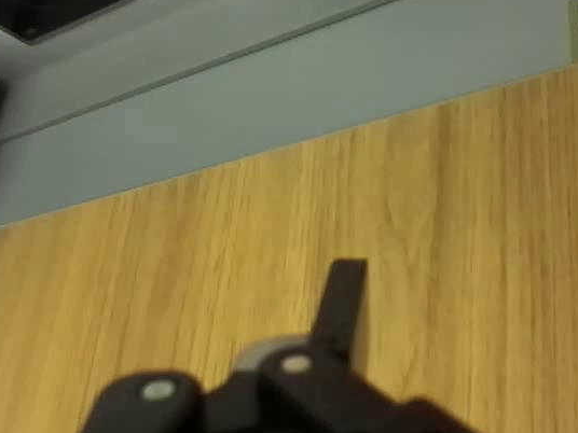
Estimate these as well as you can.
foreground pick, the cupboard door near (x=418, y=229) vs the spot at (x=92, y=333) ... The cupboard door near (x=418, y=229).
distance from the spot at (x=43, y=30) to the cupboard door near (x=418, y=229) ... 102.7 centimeters.
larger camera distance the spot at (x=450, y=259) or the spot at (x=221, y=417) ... The spot at (x=450, y=259).
